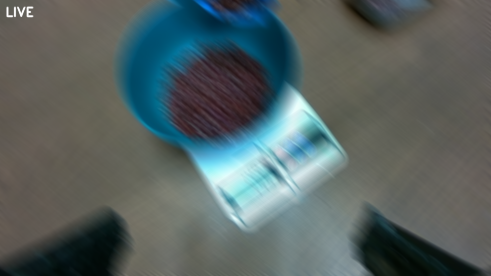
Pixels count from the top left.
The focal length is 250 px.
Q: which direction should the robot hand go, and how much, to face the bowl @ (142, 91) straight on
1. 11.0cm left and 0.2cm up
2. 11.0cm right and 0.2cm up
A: 1
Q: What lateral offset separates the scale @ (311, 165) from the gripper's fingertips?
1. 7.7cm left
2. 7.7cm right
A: 2
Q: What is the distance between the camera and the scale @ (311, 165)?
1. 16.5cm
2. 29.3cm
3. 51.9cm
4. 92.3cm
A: 2
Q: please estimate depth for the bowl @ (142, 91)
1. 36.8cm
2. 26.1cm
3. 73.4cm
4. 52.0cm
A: 2
